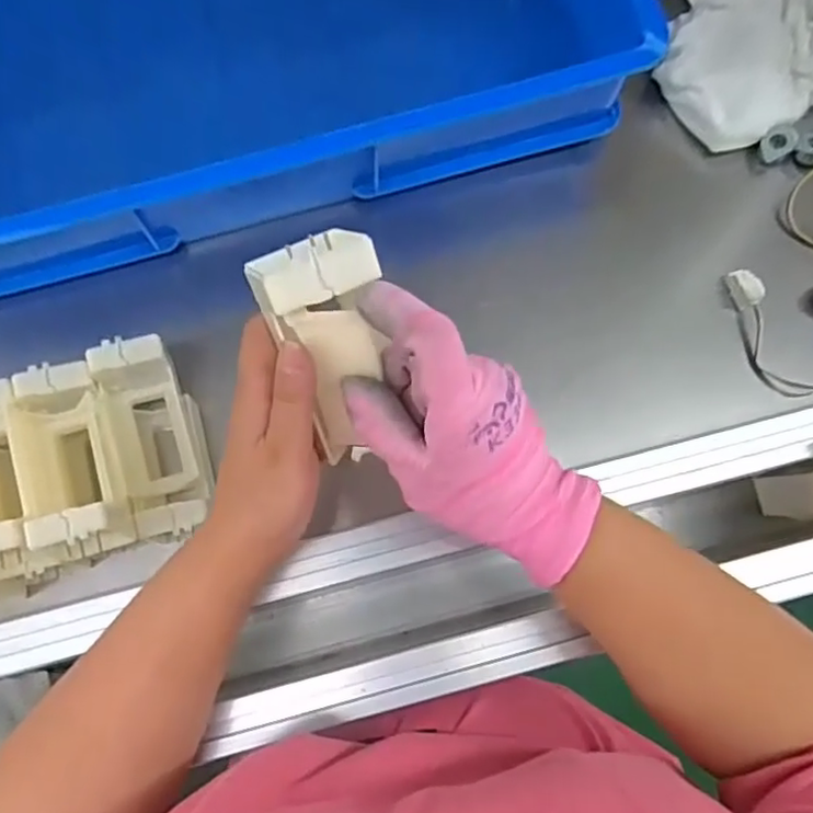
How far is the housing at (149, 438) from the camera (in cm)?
48.4
